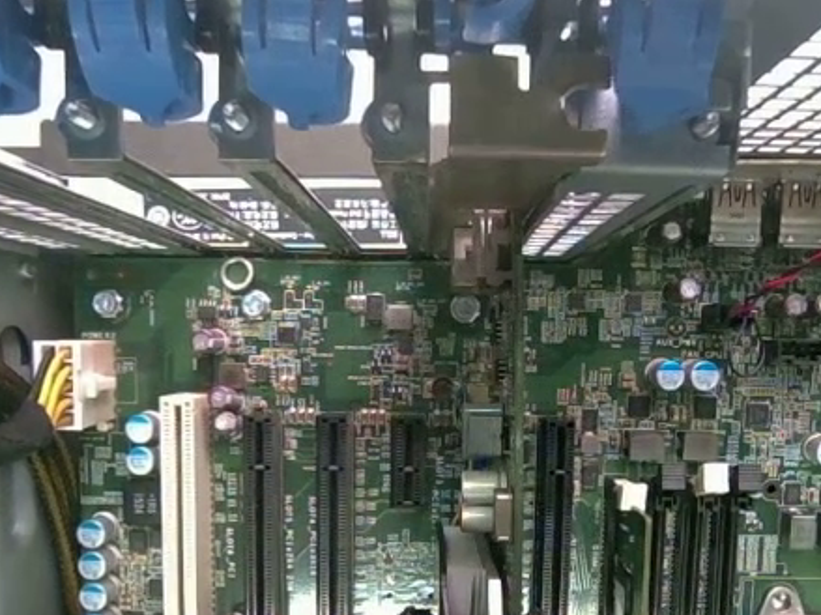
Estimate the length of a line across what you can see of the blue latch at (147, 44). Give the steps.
True span ~ 1.3 cm
Edges: (78, 60), (190, 35)
Span in the image = sqrt((190 - 78)**2 + (60 - 35)**2) = 115 px
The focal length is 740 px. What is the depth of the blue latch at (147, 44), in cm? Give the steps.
Depth = focal length * true span / span in the image = 740 * 1.3 / 115 = 8.4 cm
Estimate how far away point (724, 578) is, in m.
0.209
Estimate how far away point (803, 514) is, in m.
0.207
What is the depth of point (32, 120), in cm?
9.6
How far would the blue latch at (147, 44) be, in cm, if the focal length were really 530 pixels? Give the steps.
Depth = focal length * true span / span in the image = 530 * 1.3 / 115 = 6.0 cm
